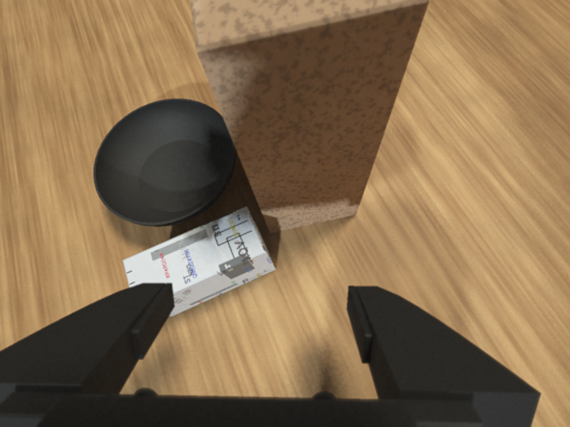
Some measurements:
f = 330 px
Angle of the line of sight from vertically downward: 22 deg
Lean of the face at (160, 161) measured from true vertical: 90 deg
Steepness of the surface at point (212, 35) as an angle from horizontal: 0 deg
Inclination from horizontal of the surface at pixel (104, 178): 71 deg
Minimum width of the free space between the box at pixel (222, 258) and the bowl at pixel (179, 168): 1.4 centimeters
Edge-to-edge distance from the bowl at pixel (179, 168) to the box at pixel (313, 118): 0.8 centimeters
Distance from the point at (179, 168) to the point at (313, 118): 13.1 centimeters
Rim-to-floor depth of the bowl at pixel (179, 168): 2.1 centimeters
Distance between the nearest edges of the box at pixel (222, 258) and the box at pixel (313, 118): 0.5 centimeters
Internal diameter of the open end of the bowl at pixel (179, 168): 8.0 centimeters
